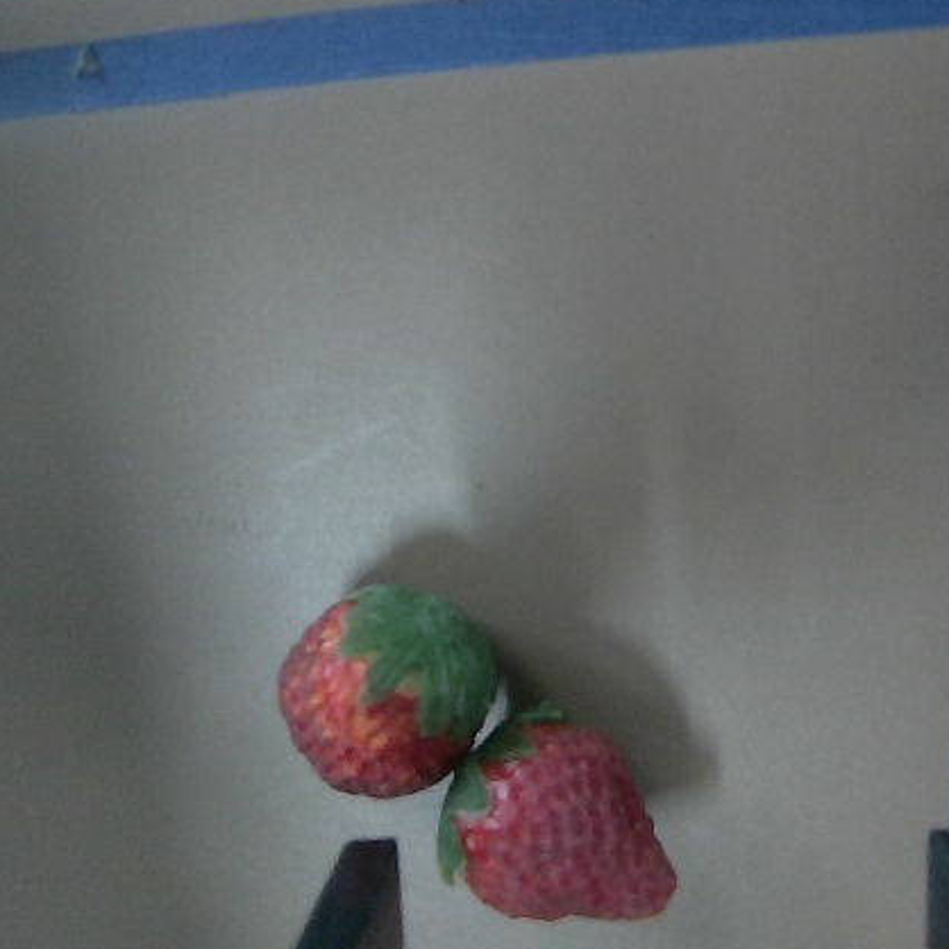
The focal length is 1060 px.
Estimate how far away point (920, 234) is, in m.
0.155
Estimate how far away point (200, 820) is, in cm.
19.1
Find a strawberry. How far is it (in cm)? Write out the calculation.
Location: (387, 684)
Edge pixels: (314, 765), (463, 615)
Span in the image = sqrt((463 - 314)**2 + (765 - 615)**2) = 211 px
Real span ~ 3.1 cm
Depth = focal length * real span / span in the image = 1060 * 3.1 / 211 = 15.6 cm
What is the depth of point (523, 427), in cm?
16.7
